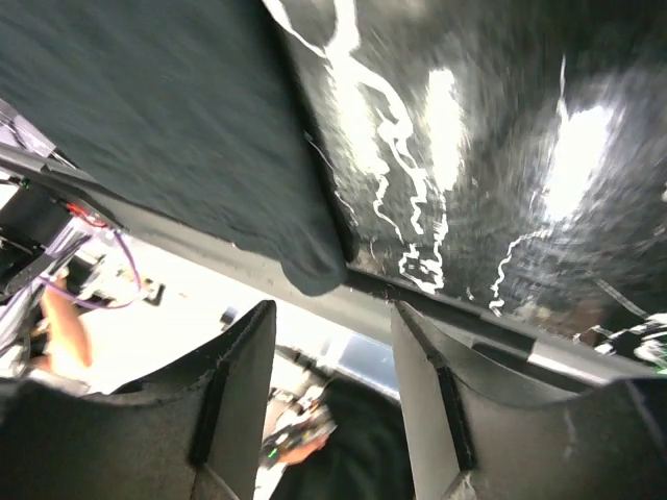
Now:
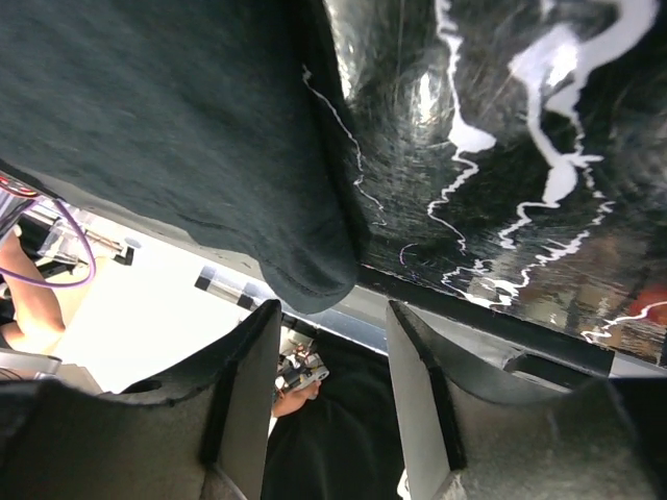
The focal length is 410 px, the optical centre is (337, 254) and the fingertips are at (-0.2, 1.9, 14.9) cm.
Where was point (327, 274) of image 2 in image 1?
[324, 260]
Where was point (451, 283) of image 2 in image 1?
[406, 271]
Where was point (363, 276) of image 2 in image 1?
[353, 277]
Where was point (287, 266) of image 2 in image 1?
[299, 258]
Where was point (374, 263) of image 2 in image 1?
[358, 260]
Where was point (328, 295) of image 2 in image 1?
[325, 278]
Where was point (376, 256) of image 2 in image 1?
[358, 253]
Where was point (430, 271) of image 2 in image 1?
[391, 261]
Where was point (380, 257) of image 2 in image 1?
[361, 254]
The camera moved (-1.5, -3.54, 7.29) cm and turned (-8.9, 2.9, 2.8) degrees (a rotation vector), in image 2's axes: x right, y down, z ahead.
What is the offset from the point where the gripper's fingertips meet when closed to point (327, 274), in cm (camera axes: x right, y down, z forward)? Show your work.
In image 1: (324, 260)
Lens distortion: small
With the camera's turn undone = (324, 260) rotated by (8.9, -2.9, -2.8) degrees = (302, 197)
Parallax in y = 197 − 274 = -77 px
Pixels from centre = 197 − 254 = -57 px
Depth = (focal length × move down − pixels from centre × move ahead) ÷ parallax = (410 × (-3.54) − (-57) × 7.29) ÷ (-77) = (-1451.4 − (-415.53)) ÷ (-77) = -1035.87 ÷ (-77) = 13.5 cm
Right of the camera = (x − centre x) × depth ÷ focal length = (327 − 337) × 13.5 ÷ 410 = -0.3 cm
Down from the camera = (y − centre y) × depth ÷ focal length = (274 − 254) × 13.5 ÷ 410 = 0.7 cm
Offset = (right, down, depth) − fingertips = (-0.3, 0.7, 13.5) − (-0.2, 1.9, 14.9) = (-0.1, -1.2, -1.4) cm
Between the fingers? no
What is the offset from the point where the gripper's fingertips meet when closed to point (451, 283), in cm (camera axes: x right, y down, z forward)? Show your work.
In image 1: (406, 271)
Lens distortion: small
With the camera's turn undone = (406, 271) rotated by (8.9, -2.9, -2.8) degrees = (384, 204)
Parallax in y = 204 − 283 = -79 px
Pixels from centre = 204 − 254 = -50 px
Depth = (focal length × move down − pixels from centre × move ahead) ÷ parallax = (410 × (-3.54) − (-50) × 7.29) ÷ (-79) = (-1451.4 − (-364.5)) ÷ (-79) = -1086.9 ÷ (-79) = 13.8 cm
Right of the camera = (x − centre x) × depth ÷ focal length = (451 − 337) × 13.8 ÷ 410 = 3.8 cm
Down from the camera = (y − centre y) × depth ÷ focal length = (283 − 254) × 13.8 ÷ 410 = 1.0 cm
Offset = (right, down, depth) − fingertips = (3.8, 1.0, 13.8) − (-0.2, 1.9, 14.9) = (4.0, -0.9, -1.1) cm
Between the fingers? maybe
